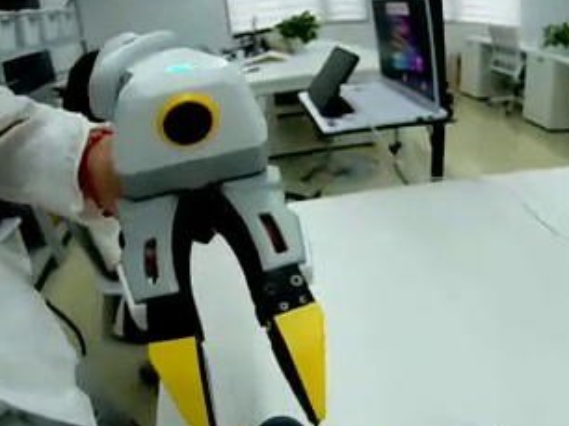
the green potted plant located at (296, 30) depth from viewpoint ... 271.6cm
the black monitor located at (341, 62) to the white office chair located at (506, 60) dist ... 370.4cm
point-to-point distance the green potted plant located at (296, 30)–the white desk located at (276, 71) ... 97.7cm
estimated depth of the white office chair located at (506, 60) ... 327.2cm
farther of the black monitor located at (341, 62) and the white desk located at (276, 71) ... the white desk
